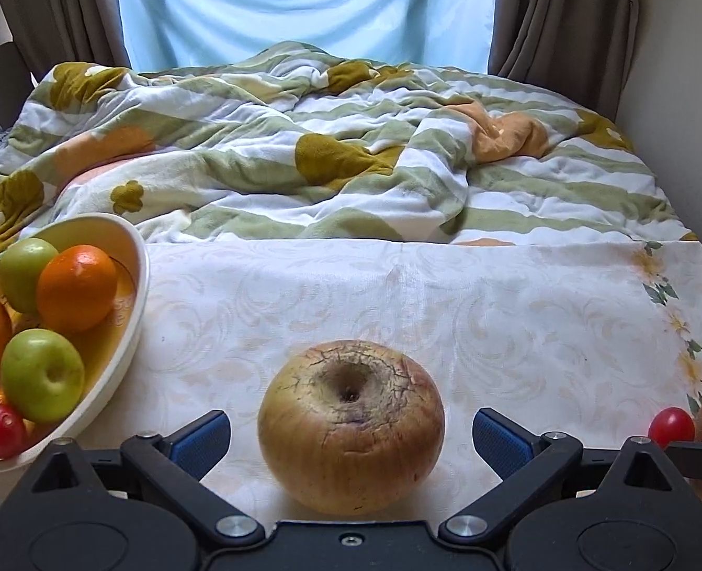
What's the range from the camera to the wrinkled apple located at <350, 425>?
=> The depth of the wrinkled apple located at <350, 425> is 12 cm.
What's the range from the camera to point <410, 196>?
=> The depth of point <410, 196> is 47 cm.
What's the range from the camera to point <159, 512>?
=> The depth of point <159, 512> is 6 cm.
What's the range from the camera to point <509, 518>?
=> The depth of point <509, 518> is 6 cm.
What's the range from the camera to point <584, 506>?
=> The depth of point <584, 506> is 6 cm.
